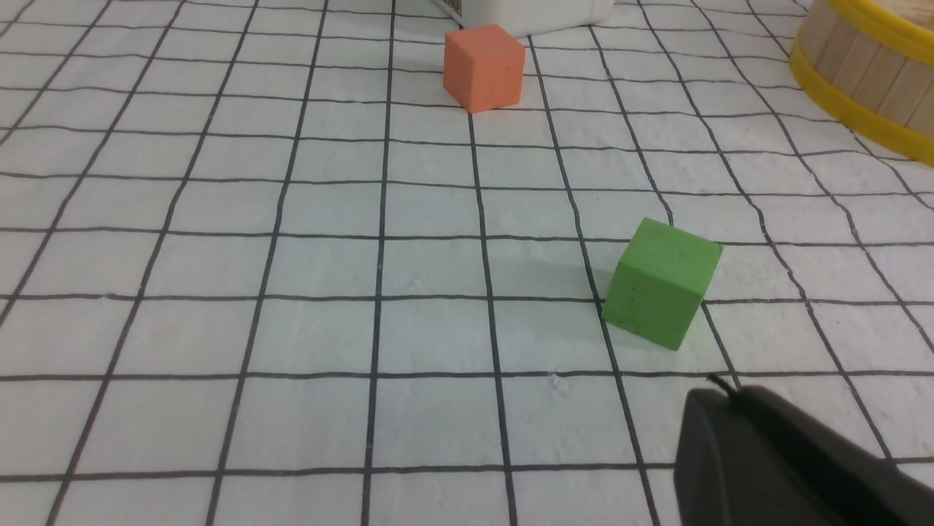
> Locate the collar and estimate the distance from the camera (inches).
I can't see the collar here.
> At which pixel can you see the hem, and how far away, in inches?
I can't spot any hem.
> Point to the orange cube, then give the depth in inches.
column 484, row 67, 16.1 in
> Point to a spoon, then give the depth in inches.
I don't see any spoon in this image.
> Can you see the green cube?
Yes.
